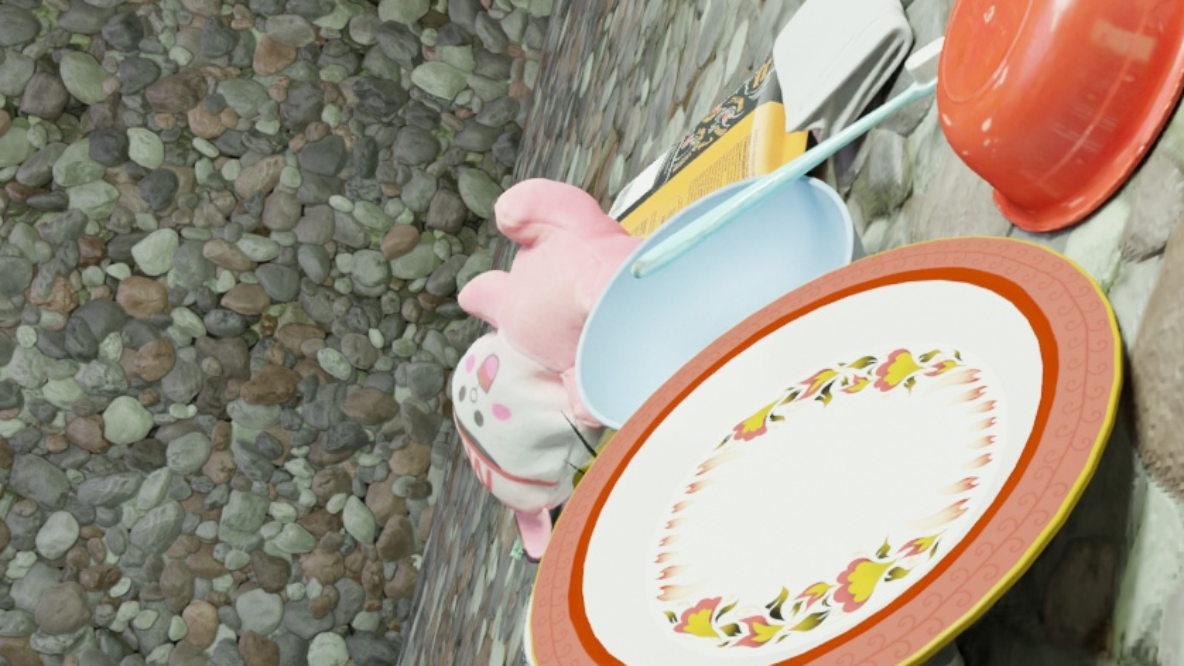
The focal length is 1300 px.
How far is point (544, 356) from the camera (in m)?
0.731
